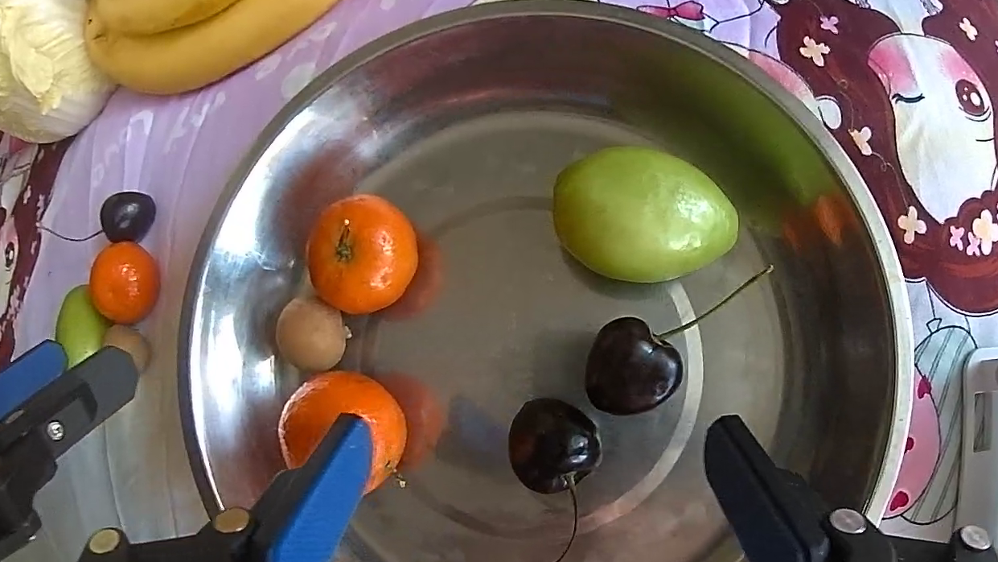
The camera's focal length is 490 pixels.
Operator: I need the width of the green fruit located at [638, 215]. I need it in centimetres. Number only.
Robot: 3.7
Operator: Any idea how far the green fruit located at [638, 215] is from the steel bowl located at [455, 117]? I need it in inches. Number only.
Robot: 3.2
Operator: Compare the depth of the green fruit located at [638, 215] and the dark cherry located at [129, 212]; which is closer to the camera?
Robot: green fruit
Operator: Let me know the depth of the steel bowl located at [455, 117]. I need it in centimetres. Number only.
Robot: 16.9
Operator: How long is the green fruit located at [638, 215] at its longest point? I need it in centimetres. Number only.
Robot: 5.4
